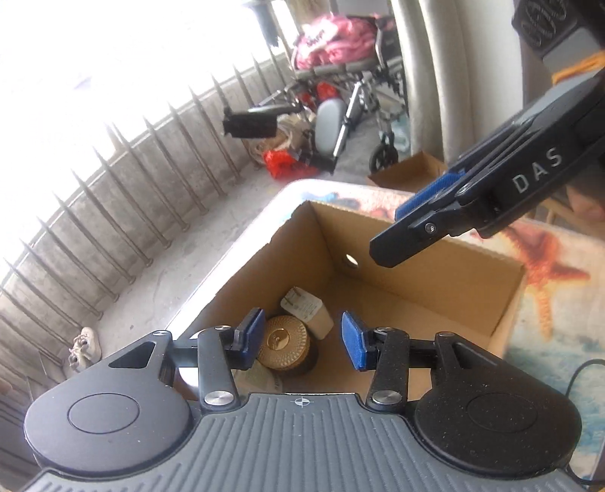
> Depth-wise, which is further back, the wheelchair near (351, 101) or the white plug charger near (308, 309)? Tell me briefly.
The wheelchair.
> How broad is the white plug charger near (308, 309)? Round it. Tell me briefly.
3 cm or so.
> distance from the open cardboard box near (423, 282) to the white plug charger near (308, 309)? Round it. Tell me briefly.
Roughly 11 cm in a straight line.
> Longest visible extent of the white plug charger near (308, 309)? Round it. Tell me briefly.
6 cm end to end.
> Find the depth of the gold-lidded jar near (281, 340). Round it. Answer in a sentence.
I'd say 25 cm.
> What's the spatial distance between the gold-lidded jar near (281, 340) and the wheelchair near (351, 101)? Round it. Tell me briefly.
Close to 87 cm.
